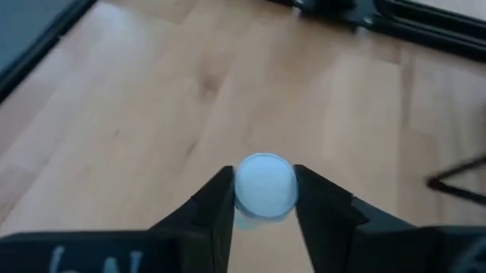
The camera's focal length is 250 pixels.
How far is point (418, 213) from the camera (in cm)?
27.2
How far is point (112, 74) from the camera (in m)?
0.325
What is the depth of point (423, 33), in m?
0.380
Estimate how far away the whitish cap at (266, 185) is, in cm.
10.4
